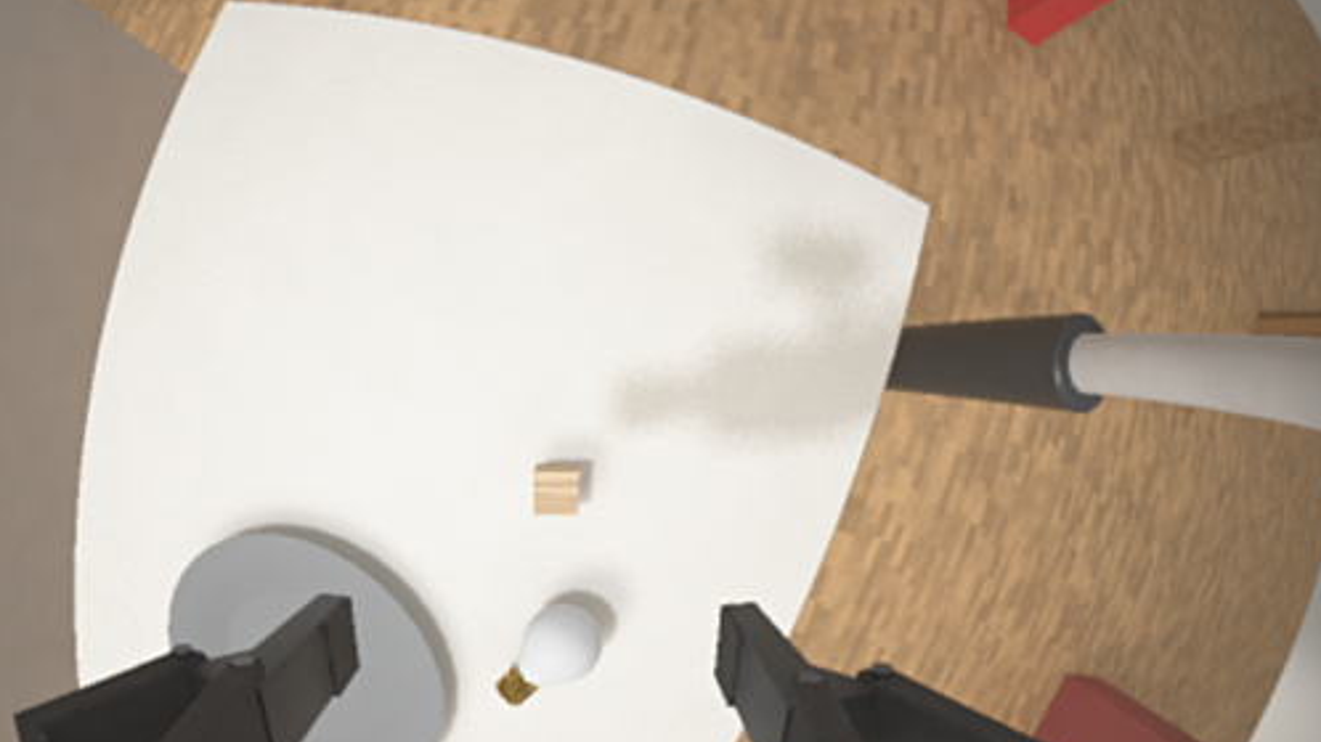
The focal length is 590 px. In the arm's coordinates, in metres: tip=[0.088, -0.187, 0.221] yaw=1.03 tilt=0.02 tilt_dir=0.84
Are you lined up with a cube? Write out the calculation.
Cube: pixel (555, 491)
Spot straight below the gripper: (553, 462)
Offset right in the image ≈ 0.002 m
Offset up in the image ≈ -0.014 m
Image right, in the arm's axes = (cos(yaw), sin(yaw)) = (cos(1.03), sin(1.03)) = (0.515, 0.857)
Image up, in the arm's axes = (-sin(yaw), cos(yaw)) = (-0.857, 0.515)
Move = offset right × image right + offset up × image up = 0.002 × (0.515, 0.857) + (-0.014) × (-0.857, 0.515) = (0.013, -0.005) m
New position = tip + move = (0.088, -0.187) + (0.013, -0.005) = (0.101, -0.192) m
Distance to move = √(0.013² + (-0.005)²) = 0.014 m
Lined up (within 0.02 m)? 0.014 < 0.02, so yes
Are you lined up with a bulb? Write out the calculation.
Bulb: pixel (553, 653)
Spot straight below the gripper: (553, 462)
Offset right in the image ≈ 0.000 m
Offset up in the image ≈ -0.117 m
Image right, in the arm's axes = (cos(yaw), sin(yaw)) = (cos(1.03), sin(1.03)) = (0.515, 0.857)
Image up, in the arm's axes = (-sin(yaw), cos(yaw)) = (-0.857, 0.515)
Move = offset right × image right + offset up × image up = 0.000 × (0.515, 0.857) + (-0.117) × (-0.857, 0.515) = (0.100, -0.060) m
New position = tip + move = (0.088, -0.187) + (0.100, -0.060) = (0.188, -0.247) m
Distance to move = √(0.100² + (-0.060)²) = 0.117 m
Lined up (within 0.02 m)? 0.117 ≥ 0.02, so no
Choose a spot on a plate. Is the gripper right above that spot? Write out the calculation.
Plate: pixel (388, 682)
Spot straight below the gripper: (553, 462)
Offset right in the image ≈ -0.129 m
Offset up in the image ≈ -0.175 m
Image right, in the arm's axes = (cos(yaw), sin(yaw)) = (cos(1.03), sin(1.03)) = (0.515, 0.857)
Image up, in the arm's axes = (-sin(yaw), cos(yaw)) = (-0.857, 0.515)
Move = offset right × image right + offset up × image up = -0.129 × (0.515, 0.857) + (-0.175) × (-0.857, 0.515) = (0.084, -0.201) m
New position = tip + move = (0.088, -0.187) + (0.084, -0.201) = (0.172, -0.388) m
Distance to move = √(0.084² + (-0.201)²) = 0.218 m
Lined up (within 0.02 m)? 0.218 ≥ 0.02, so no
